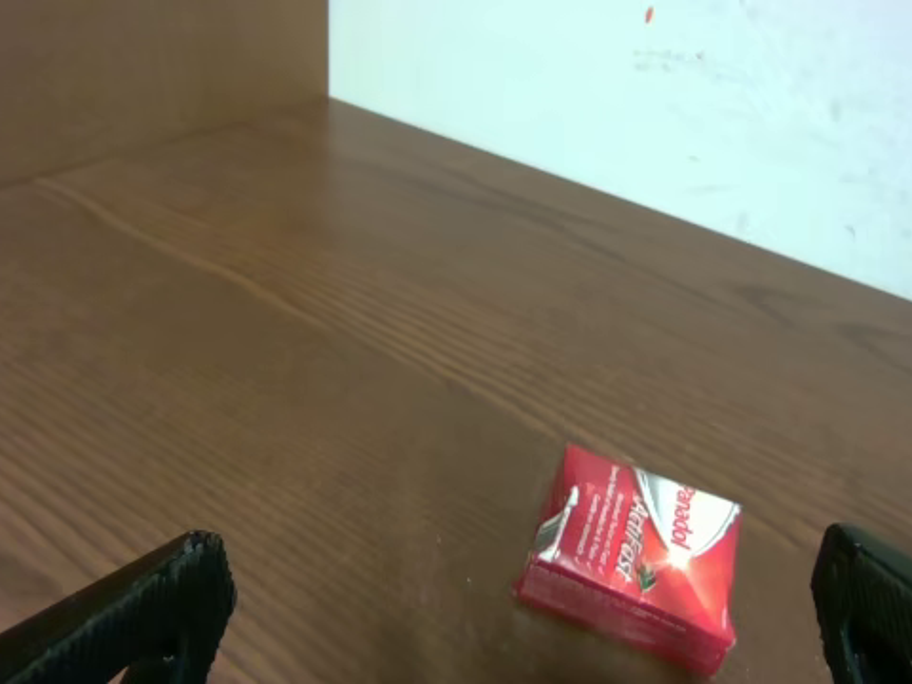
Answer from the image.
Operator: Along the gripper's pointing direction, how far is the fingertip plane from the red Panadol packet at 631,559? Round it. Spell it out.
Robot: eleven centimetres
